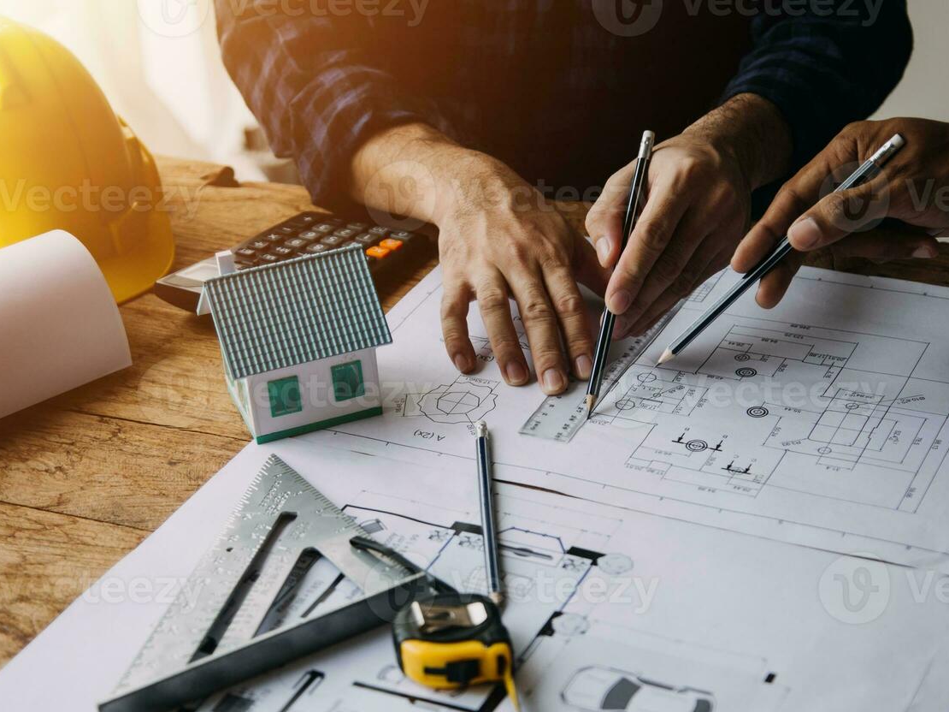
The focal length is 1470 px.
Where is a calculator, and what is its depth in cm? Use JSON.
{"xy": [302, 243], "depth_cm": 94.7}
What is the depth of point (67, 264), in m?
0.833
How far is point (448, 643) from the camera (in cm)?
61.9
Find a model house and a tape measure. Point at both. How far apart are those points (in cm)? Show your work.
Model house: pixel (301, 341), depth ≈ 76.6 cm
Tape measure: pixel (456, 643), depth ≈ 61.9 cm
Gap across the image ≈ 15.8 cm
Depth gap = 76.6 - 61.9 = 14.7 cm
Total distance = √(gap across the image² + depth gap²) = √(15.8² + 14.7²) = 21.6 cm
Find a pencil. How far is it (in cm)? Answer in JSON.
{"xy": [624, 241], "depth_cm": 87.8}
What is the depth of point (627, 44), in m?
1.117
